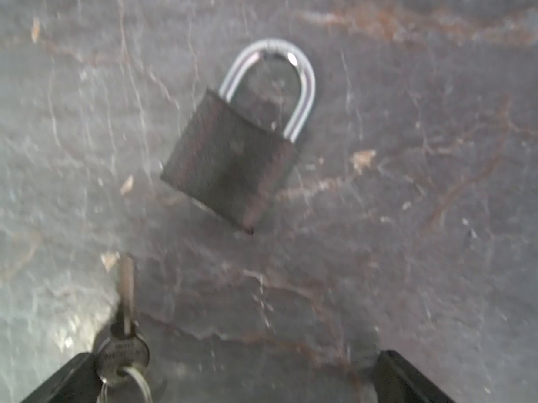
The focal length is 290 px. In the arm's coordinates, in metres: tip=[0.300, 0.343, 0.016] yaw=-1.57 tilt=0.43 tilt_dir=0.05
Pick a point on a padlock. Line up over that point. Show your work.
Padlock: at (229, 163)
Going straight down, the gripper lands at: (235, 366)
Gap right in the image ≈ -0.001 m
Gap up in the image ≈ 0.062 m
Image right, in the arm's axes = (cos(yaw), sin(yaw)) = (cos(-1.57), sin(-1.57)) = (0.001, -1.000)
Image up, in the arm's axes = (-sin(yaw), cos(yaw)) = (1.000, 0.001)
Move = gap right × image right + gap up × image up = -0.001 × (0.001, -1.000) + 0.062 × (1.000, 0.001) = (0.062, 0.001) m
Goal = tip + move = (0.300, 0.343) + (0.062, 0.001) = (0.362, 0.344) m
Length of the move = √(0.062² + 0.001²) = 0.062 m
Already lined up (within 0.02 m)? 0.062 ≥ 0.02, so no
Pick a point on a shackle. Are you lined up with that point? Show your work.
Shackle: at (272, 47)
Going straight down, the gripper lands at: (235, 366)
Gap right in the image ≈ 0.012 m
Gap up in the image ≈ 0.094 m
Image right, in the arm's axes = (cos(yaw), sin(yaw)) = (cos(-1.57), sin(-1.57)) = (0.001, -1.000)
Image up, in the arm's axes = (-sin(yaw), cos(yaw)) = (1.000, 0.001)
Move = gap right × image right + gap up × image up = 0.012 × (0.001, -1.000) + 0.094 × (1.000, 0.001) = (0.094, -0.012) m
Goal = tip + move = (0.300, 0.343) + (0.094, -0.012) = (0.394, 0.331) m
Length of the move = √(0.094² + (-0.012)²) = 0.095 m
Lined up (within 0.02 m)? 0.095 ≥ 0.02, so no
